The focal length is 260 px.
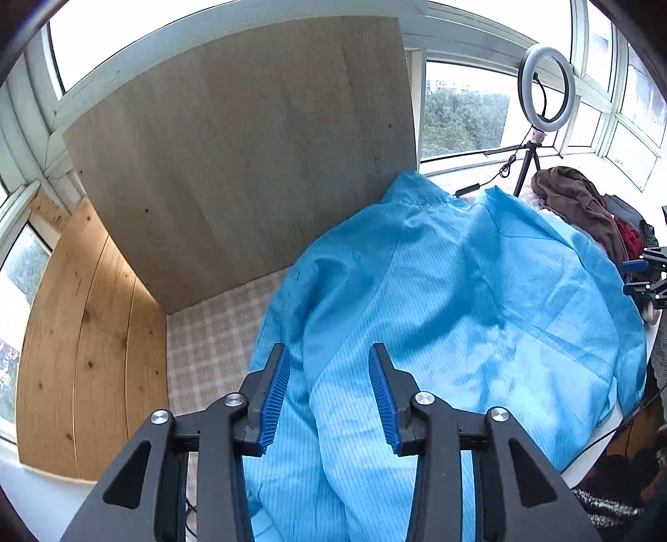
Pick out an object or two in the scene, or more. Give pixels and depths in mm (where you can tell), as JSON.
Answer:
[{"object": "big grey wooden board", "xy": [250, 154], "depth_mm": 286}, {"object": "yellow wooden panel", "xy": [84, 346]}]

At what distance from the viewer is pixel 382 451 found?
0.830 ft

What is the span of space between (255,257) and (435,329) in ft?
0.946

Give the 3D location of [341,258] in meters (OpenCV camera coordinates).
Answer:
(0.015, -0.033, 0.374)

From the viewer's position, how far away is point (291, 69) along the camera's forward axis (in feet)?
0.745

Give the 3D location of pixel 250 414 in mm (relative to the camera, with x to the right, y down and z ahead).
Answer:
(-25, 42, 70)

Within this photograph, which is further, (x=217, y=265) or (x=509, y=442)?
(x=217, y=265)

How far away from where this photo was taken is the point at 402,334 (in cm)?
33.6

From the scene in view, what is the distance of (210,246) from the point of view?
1.140 feet

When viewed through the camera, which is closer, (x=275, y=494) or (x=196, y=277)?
(x=275, y=494)

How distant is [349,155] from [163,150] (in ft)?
0.824

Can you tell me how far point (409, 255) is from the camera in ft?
1.238

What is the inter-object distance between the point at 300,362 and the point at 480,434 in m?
0.294

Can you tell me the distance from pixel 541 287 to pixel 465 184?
0.297 meters

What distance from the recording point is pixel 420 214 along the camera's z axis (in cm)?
39.0

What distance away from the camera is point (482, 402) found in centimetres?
26.4

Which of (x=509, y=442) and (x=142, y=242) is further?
(x=142, y=242)

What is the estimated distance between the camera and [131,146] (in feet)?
0.703
